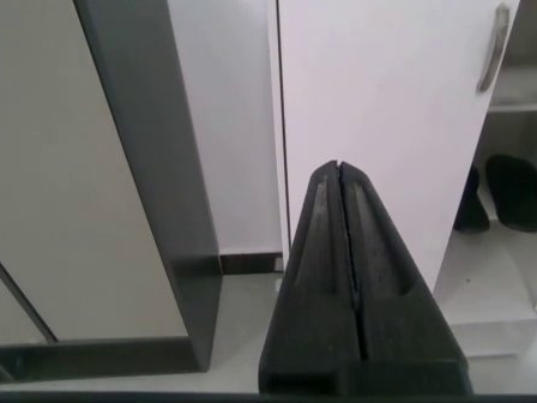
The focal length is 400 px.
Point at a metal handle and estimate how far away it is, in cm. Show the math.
Location: (501, 26)
Edge pixels: (485, 92), (505, 5)
Size in the image = √((505 − 485)² + (92 − 5)²) = 89 px
True size ≈ 8.7 cm
Depth = focal length × true size / size in the image = 400 × 8.7 / 89 = 39.1 cm
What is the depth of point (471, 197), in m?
0.663
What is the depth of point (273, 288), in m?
0.955
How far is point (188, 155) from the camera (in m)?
0.699
